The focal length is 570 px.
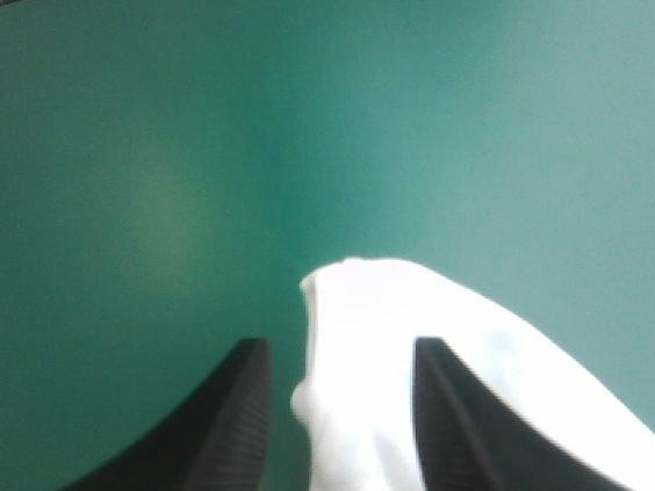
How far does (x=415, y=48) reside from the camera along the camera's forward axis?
12.13 inches

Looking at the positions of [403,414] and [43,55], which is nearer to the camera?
[403,414]

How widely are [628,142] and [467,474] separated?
24.0 centimetres

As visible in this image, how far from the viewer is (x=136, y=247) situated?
30.6cm

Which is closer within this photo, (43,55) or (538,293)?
(538,293)

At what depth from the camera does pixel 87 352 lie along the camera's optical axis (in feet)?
0.962

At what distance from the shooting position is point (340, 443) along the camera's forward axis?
0.231 m

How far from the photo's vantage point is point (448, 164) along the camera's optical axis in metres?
0.285

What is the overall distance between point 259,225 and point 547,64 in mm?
169

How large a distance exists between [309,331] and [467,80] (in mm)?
152

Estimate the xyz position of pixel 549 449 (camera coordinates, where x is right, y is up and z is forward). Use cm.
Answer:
(3.0, -2.7, 7.8)

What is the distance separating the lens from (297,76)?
31.7cm

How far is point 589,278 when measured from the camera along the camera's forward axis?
256 mm

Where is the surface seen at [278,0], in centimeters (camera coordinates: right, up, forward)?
(-2.9, 14.4, 33.5)

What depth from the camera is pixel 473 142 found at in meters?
0.286

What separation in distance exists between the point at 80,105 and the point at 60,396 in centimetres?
16.6

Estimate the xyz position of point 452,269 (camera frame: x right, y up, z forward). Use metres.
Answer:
(0.059, -0.011, 0.269)

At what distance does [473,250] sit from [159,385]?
0.535ft

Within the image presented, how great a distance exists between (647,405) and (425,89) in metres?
0.179

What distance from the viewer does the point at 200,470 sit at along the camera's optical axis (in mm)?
73
